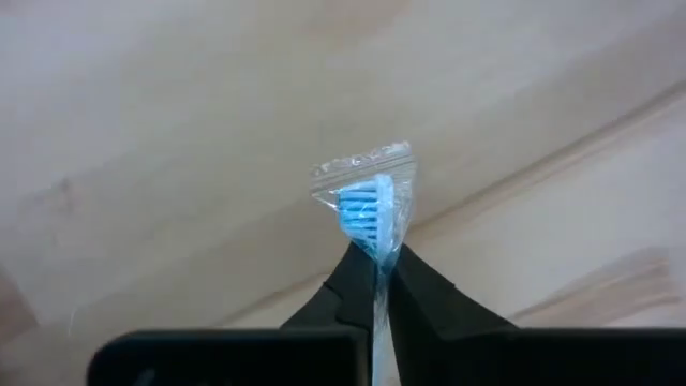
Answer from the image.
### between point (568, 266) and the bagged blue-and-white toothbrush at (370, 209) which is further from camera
Point (568, 266)

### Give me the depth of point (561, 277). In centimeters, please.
14.8 centimeters

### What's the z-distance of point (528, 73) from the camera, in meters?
0.137 meters

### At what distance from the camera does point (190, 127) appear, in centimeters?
12.8 centimeters

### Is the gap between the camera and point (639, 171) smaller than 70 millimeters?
No

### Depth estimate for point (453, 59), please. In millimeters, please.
133 millimeters

